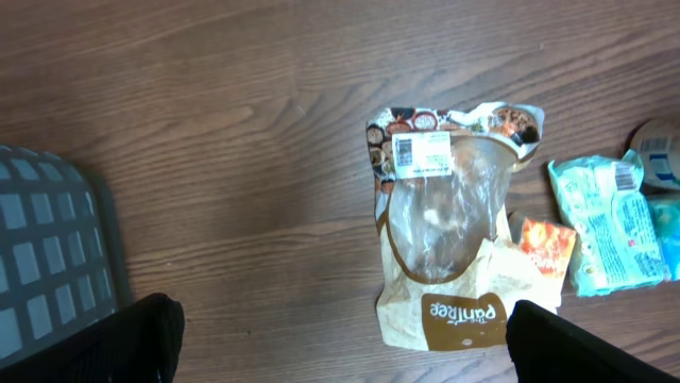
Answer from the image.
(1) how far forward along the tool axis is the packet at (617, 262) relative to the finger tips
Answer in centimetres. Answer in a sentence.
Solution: The approach-axis offset between the TCP and the packet at (617, 262) is 17 centimetres.
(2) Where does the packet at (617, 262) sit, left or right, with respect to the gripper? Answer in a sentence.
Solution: With the gripper as reference, the packet at (617, 262) sits to the right.
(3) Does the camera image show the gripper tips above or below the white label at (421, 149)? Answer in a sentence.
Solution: In the camera image, the gripper tips are below the white label at (421, 149).
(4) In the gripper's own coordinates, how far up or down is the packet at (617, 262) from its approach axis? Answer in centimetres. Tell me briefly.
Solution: It's 11 centimetres down in the gripper's frame.
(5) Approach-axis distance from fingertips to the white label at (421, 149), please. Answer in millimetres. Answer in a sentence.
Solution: The forward distance from the fingertips along the gripper's axis to the white label at (421, 149) is 210 millimetres.
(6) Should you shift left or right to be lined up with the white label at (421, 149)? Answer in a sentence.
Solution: In this image, the white label at (421, 149) sits on the gripper's right.
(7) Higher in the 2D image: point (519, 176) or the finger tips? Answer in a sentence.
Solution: Point (519, 176) is higher in the 2D image.
